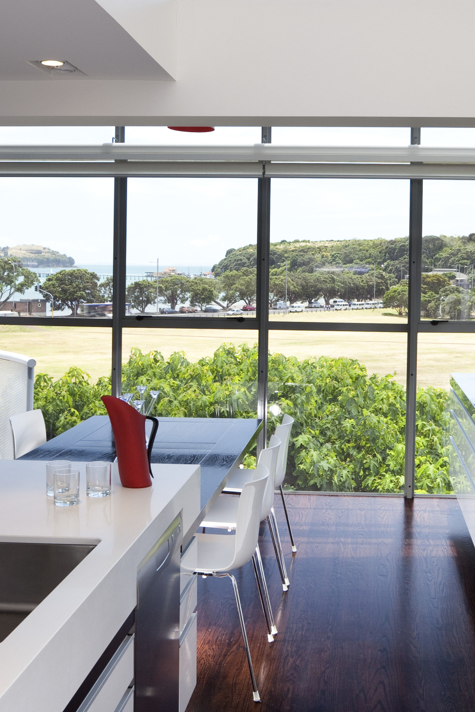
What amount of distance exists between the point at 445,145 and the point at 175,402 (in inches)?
102

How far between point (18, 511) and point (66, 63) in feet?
5.01

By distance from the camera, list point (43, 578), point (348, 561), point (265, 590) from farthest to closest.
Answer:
point (348, 561) → point (265, 590) → point (43, 578)

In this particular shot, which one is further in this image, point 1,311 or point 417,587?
point 1,311

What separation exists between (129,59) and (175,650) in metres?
1.96

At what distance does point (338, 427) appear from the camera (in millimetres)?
5876

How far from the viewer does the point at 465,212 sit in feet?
18.1

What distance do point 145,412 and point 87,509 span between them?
3093mm

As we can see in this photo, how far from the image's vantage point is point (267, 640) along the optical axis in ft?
12.4

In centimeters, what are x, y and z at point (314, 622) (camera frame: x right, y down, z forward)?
(37, 122, 393)

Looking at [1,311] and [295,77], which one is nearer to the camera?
[295,77]

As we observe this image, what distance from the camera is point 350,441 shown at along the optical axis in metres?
5.87

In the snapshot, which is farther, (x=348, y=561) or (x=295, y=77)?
(x=348, y=561)

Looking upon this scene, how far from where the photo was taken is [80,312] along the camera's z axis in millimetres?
6028

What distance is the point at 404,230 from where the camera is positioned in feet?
18.3

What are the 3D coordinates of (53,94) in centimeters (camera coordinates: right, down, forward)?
(-72, -104, 330)

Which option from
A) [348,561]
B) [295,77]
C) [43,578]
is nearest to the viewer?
[43,578]

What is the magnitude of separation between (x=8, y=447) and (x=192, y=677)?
135 inches

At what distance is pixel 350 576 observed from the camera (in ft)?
14.6

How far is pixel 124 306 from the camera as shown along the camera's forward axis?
19.5ft

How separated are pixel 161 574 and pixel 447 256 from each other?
12.1 ft

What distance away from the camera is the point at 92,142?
5.82m

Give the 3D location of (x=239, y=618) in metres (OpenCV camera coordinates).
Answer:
(0.02, 1.13, 3.73)
